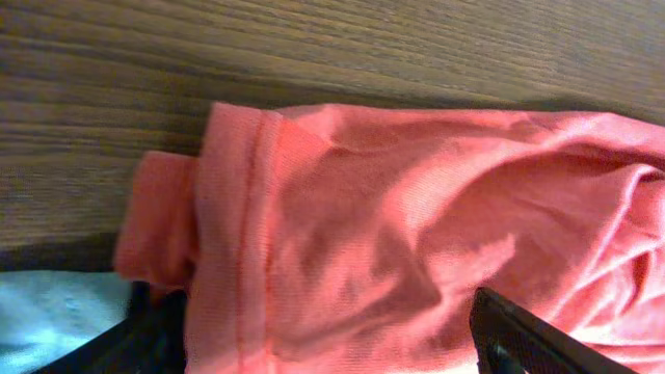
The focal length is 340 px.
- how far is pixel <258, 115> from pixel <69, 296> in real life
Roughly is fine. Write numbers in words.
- Seven centimetres
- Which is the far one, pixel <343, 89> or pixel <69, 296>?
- Pixel <343, 89>
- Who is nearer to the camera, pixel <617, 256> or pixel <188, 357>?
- Pixel <188, 357>
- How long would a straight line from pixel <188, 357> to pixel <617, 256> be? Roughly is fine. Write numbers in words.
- Nineteen centimetres
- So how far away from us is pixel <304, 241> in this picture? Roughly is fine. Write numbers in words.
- Ten centimetres
